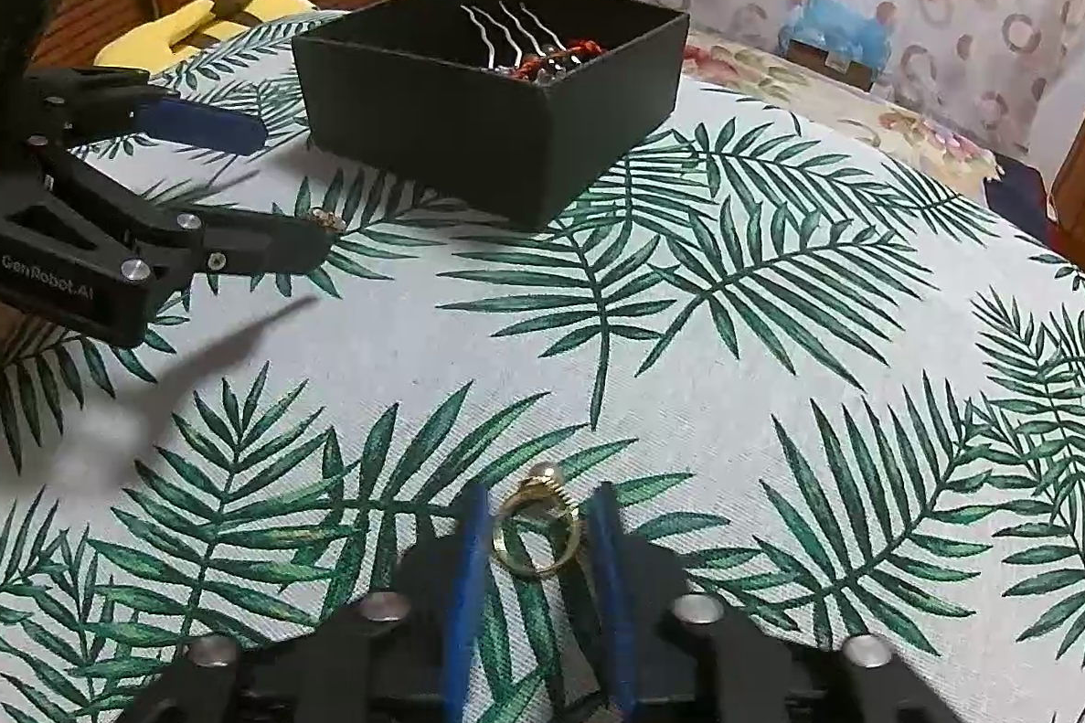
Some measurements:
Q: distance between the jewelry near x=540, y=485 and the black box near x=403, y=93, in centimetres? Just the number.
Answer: 14
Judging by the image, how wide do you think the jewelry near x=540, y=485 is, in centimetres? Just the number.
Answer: 2
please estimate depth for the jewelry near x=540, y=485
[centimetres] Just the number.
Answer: 13
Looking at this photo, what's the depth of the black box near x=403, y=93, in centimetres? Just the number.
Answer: 18
